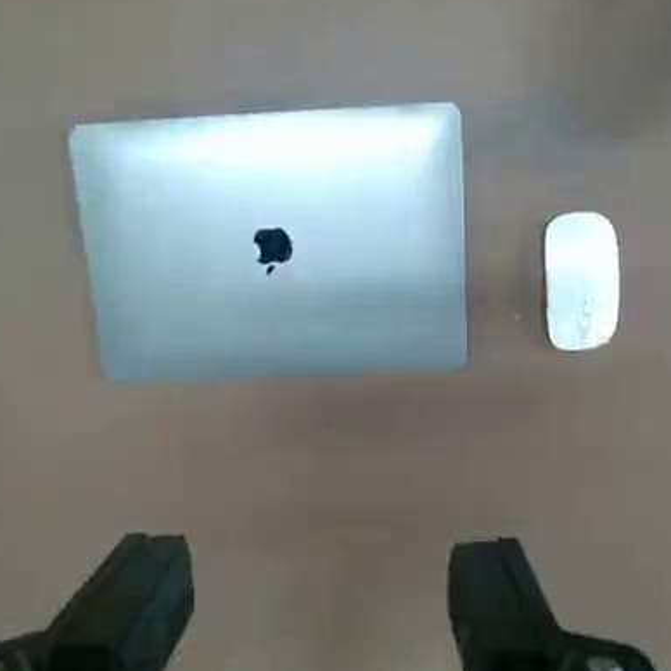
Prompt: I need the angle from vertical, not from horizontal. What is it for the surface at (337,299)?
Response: About 89 deg

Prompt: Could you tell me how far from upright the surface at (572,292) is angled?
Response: About 89 deg

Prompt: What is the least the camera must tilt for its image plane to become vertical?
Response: About 77 deg

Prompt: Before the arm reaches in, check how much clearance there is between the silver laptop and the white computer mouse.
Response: About 6 centimeters

